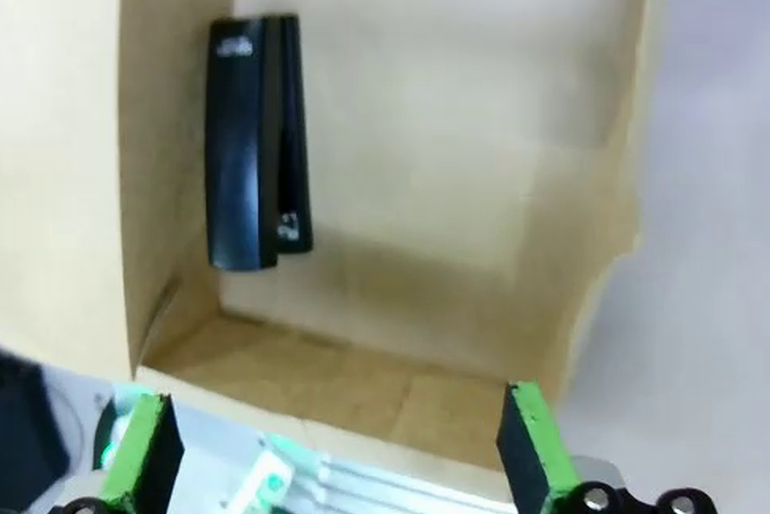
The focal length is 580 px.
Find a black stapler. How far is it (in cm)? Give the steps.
Location: (257, 145)
Edge pixels: (245, 19), (261, 268)
Span in pixels = √((261 - 245)² + (268 - 19)²) = 250 px
True span ≈ 10.8 cm
Distance = focal length × true span / span in pixels = 580 × 10.8 / 250 = 25.1 cm
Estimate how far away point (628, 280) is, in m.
0.242
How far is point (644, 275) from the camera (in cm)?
23.8
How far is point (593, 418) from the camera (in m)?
0.271
